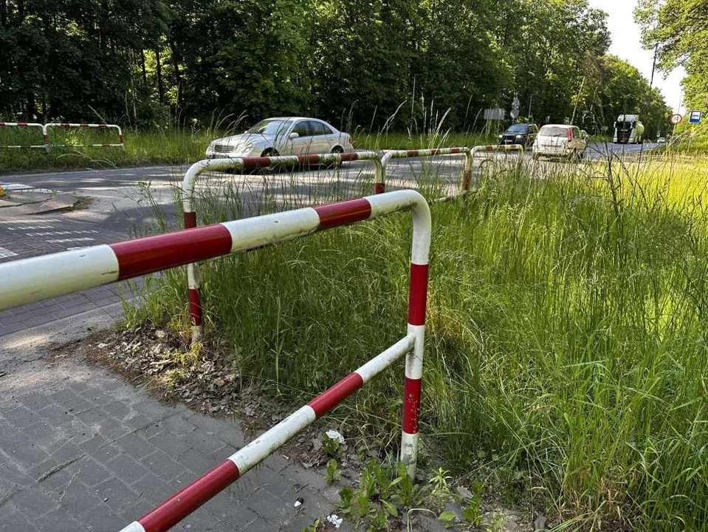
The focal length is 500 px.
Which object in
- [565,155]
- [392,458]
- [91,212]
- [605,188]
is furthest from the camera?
[91,212]

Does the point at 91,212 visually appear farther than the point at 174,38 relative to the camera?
No

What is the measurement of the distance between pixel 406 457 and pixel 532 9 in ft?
185

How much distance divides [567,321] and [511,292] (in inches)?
22.5

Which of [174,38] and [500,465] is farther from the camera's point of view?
[174,38]

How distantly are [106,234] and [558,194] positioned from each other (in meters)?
5.82

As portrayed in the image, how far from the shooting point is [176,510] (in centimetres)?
124

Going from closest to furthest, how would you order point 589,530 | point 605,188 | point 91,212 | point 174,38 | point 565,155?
point 589,530 → point 605,188 → point 565,155 → point 91,212 → point 174,38

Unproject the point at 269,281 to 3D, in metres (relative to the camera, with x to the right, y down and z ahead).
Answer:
(-0.54, 0.10, 3.26)

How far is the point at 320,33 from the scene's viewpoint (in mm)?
29891

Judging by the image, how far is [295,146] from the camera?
18.7ft

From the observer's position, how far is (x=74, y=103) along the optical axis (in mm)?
20156

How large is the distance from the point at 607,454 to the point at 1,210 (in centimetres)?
902

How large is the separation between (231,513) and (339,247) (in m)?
1.95

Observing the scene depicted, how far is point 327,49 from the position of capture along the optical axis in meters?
30.1

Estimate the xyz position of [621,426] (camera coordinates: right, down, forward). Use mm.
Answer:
(1034, 621, 1952)

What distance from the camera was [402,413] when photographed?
2549 millimetres

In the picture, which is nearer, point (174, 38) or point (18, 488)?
point (18, 488)

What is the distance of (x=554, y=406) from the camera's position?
2205mm

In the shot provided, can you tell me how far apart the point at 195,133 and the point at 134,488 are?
438 centimetres

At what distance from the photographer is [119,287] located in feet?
13.5

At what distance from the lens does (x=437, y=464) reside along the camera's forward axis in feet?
7.97

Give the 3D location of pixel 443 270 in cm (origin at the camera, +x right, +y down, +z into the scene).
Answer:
(63, 3, 357)
